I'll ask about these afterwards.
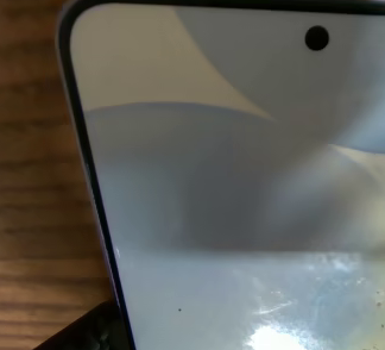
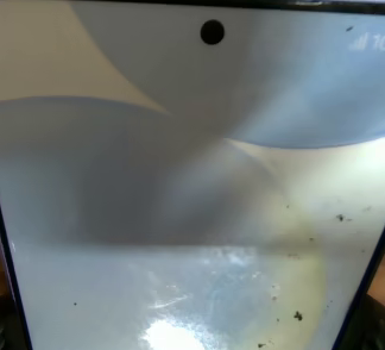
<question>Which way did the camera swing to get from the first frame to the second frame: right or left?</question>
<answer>right</answer>
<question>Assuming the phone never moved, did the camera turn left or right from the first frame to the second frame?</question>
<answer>right</answer>
